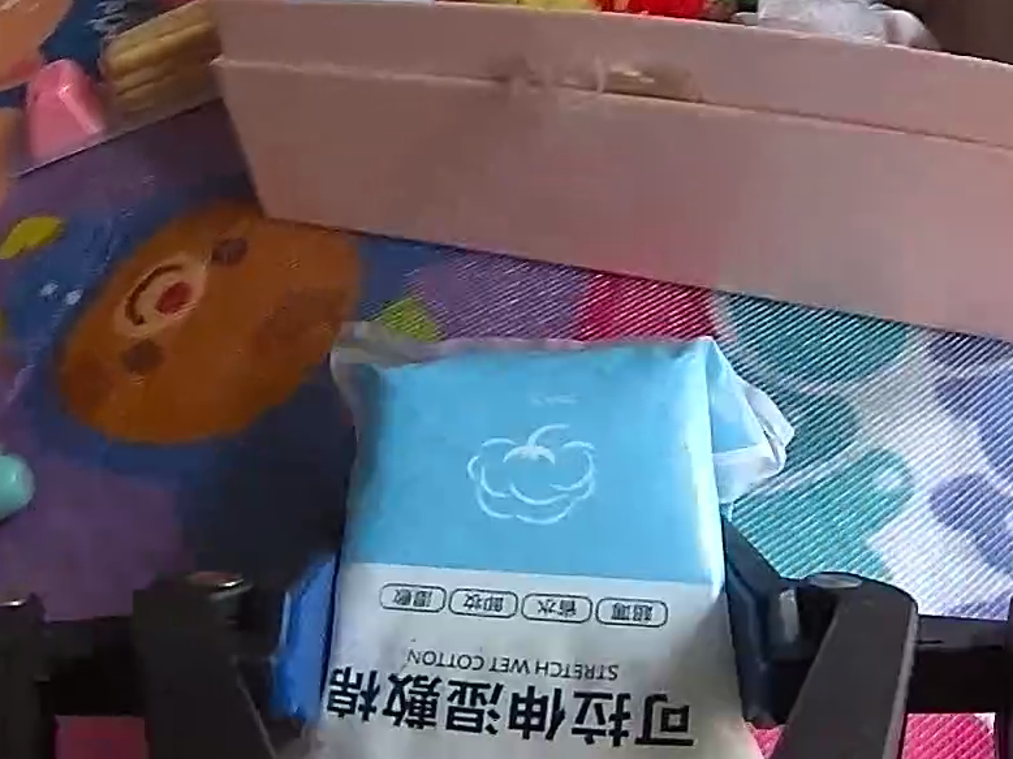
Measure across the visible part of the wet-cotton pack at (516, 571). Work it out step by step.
True size ≈ 4.7 cm
Endpoints: (339, 558), (725, 588)
Size in pixels = √((725 − 339)² + (588 − 558)²) = 387 px
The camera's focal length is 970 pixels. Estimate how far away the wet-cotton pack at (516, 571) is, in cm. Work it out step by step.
Depth = focal length × true size / size in pixels = 970 × 4.7 / 387 = 11.8 cm
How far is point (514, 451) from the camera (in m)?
0.126
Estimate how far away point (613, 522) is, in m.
0.119
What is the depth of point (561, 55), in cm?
18.8
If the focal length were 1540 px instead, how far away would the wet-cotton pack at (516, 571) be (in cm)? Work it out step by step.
Depth = focal length × true size / size in pixels = 1540 × 4.7 / 387 = 18.7 cm
